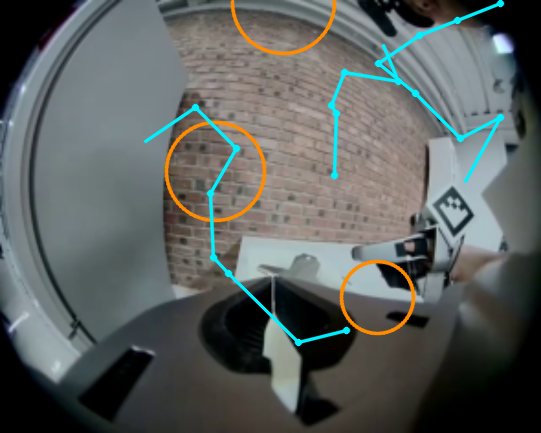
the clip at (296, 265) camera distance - 0.26 meters
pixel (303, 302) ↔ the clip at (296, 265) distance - 0.20 meters
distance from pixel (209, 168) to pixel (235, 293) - 0.60 meters
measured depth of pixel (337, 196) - 0.68 meters
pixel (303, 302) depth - 0.07 meters
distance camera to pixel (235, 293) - 0.07 meters
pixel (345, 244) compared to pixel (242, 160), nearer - pixel (242, 160)
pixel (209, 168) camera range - 0.54 meters
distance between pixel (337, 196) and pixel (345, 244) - 0.30 meters
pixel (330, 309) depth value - 0.05 meters
